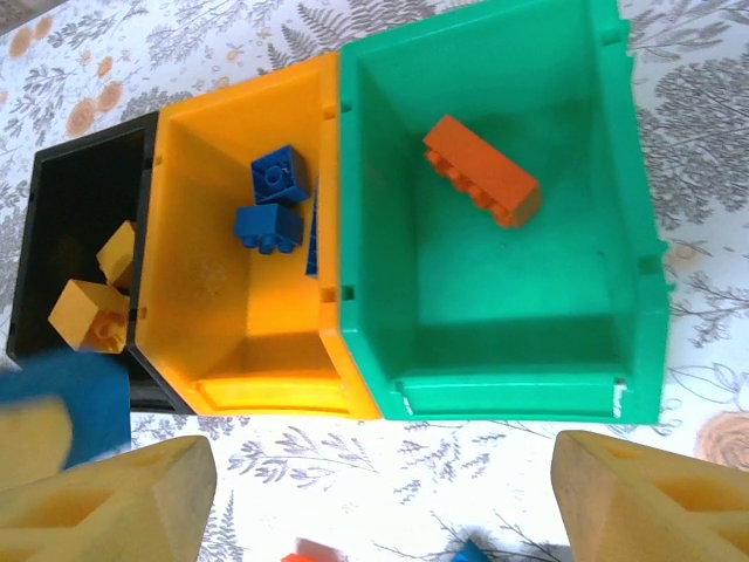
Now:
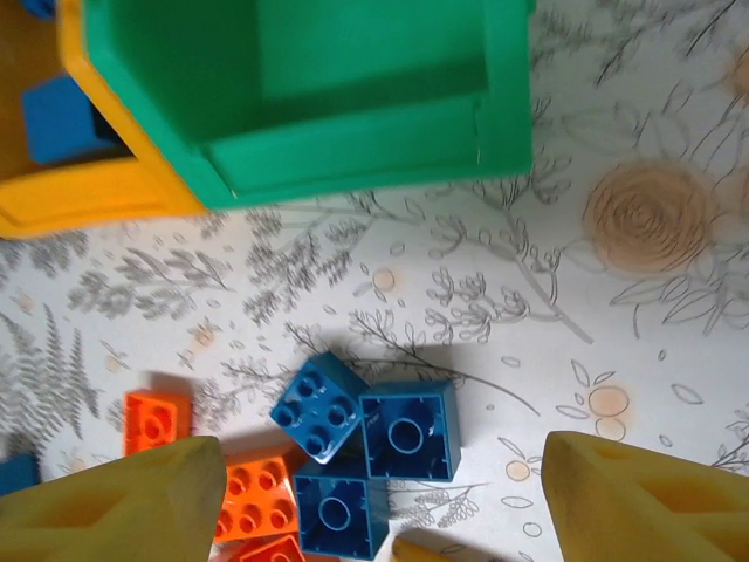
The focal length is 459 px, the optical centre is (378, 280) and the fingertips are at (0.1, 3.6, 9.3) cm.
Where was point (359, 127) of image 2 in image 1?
[522, 383]
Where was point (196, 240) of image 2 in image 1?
[352, 427]
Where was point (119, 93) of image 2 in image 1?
[353, 350]
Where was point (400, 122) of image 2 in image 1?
[557, 385]
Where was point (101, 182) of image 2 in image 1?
[301, 390]
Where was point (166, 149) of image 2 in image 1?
[371, 382]
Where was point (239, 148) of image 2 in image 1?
[424, 384]
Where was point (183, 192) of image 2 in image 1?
[370, 407]
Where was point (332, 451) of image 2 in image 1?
out of view
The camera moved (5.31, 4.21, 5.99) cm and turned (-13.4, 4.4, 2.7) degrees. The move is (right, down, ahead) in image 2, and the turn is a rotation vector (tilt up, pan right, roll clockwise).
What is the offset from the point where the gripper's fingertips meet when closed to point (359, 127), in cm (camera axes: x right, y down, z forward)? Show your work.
In image 1: (522, 383)
Lens distortion: small
Corrected for the turn = (522, 383) rotated by (13.4, -4.4, -2.7) degrees = (483, 267)
Shift in y = 267 - 127 = 140 px
Pixels from centre = 267 - 280 = -13 px
Depth = (focal length × move down - pixels from centre × move ahead) / shift = (459 × 4.21 - (-13) × 5.99) / 140 = (1932.39 - (-77.87)) / 140 = 2010.26 / 140 = 14.4 cm
Right of the camera = (x - centre x) × depth / focal length = (359 - 378) × 14.4 / 459 = -0.6 cm
Down from the camera = (y - centre y) × depth / focal length = (127 - 280) × 14.4 / 459 = -4.8 cm
Offset = (right, down, depth) - fingertips = (-0.6, -4.8, 14.4) - (0.1, 3.6, 9.3) = (-0.7, -8.4, 5.1) cm
Between the fingers? no
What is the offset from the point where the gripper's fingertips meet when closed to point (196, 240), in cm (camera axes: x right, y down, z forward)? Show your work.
In image 1: (352, 427)
Lens distortion: small
Corrected for the turn = (352, 427) rotated by (13.4, -4.4, -2.7) degrees = (323, 317)
Shift in x = 323 - 196 = 127 px
Pixels from centre = 323 - 378 = -55 px
Depth = (focal length × move right - pixels from centre × move ahead) / shift = (459 × 5.31 - (-55) × 5.99) / 127 = (2437.29 - (-329.45)) / 127 = 2766.74 / 127 = 21.8 cm
Right of the camera = (x - centre x) × depth / focal length = (196 - 378) × 21.8 / 459 = -8.6 cm
Down from the camera = (y - centre y) × depth / focal length = (240 - 280) × 21.8 / 459 = -1.9 cm
Offset = (right, down, depth) - fingertips = (-8.6, -1.9, 21.8) - (0.1, 3.6, 9.3) = (-8.7, -5.5, 12.5) cm
Between the fingers? no
